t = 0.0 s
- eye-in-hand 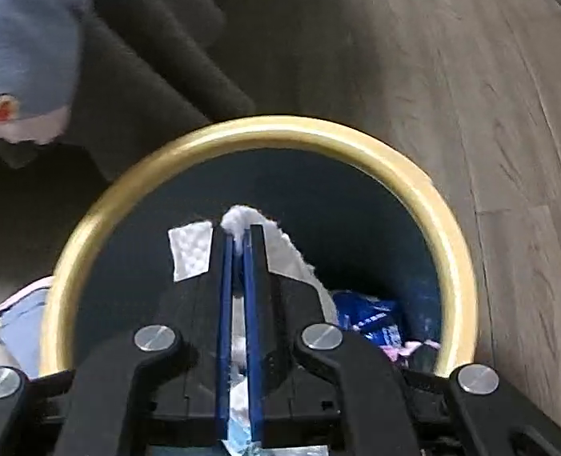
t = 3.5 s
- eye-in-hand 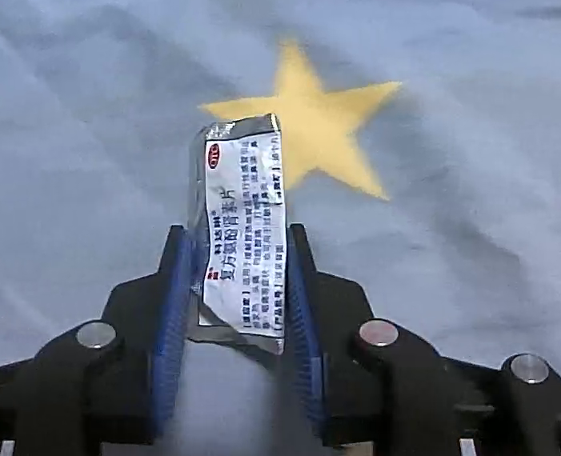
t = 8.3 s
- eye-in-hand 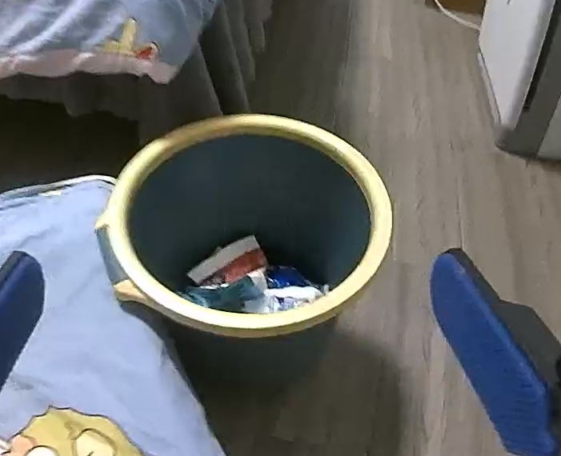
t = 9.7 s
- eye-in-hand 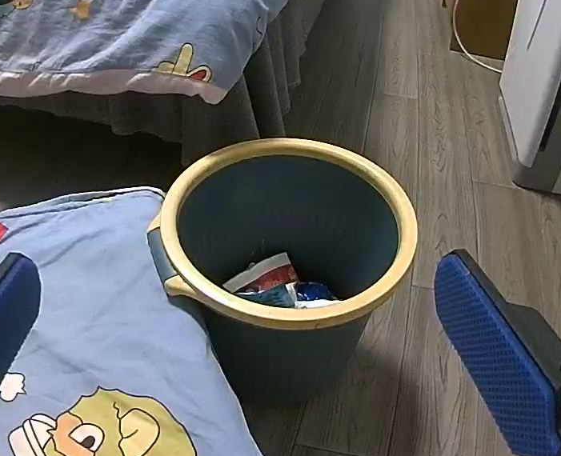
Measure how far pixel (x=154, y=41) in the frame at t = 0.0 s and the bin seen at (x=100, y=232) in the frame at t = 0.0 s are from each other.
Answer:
19.8 centimetres
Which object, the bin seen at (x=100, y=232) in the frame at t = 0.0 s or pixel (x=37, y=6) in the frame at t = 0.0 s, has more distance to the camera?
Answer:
the bin seen at (x=100, y=232) in the frame at t = 0.0 s
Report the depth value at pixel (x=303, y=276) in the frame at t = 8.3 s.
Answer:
63.3 centimetres
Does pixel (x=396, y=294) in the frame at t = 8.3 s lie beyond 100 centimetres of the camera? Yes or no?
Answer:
no
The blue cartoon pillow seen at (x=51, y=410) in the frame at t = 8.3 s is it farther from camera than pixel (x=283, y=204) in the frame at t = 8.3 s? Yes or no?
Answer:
no
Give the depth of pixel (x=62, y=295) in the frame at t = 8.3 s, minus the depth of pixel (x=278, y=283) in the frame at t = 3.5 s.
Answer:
28.2 centimetres
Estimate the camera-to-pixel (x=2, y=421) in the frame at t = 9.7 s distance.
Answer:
34.2 centimetres
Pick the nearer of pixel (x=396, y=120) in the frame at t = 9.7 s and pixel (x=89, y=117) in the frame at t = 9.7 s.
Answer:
pixel (x=89, y=117) in the frame at t = 9.7 s
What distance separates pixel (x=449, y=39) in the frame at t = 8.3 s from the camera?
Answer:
122.0 centimetres
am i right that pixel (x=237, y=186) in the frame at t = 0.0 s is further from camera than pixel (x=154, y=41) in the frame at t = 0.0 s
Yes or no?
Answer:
no
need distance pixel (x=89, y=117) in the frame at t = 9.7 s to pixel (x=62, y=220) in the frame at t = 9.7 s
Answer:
35.2 centimetres
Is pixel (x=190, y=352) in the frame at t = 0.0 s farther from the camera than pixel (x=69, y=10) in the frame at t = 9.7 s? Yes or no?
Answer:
no
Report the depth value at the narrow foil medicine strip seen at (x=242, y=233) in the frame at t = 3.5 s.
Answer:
12.2 centimetres
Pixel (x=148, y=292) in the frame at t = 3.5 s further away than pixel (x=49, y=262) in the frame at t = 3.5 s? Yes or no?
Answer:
no
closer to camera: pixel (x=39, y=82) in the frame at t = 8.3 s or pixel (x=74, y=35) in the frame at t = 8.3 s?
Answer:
pixel (x=74, y=35) in the frame at t = 8.3 s
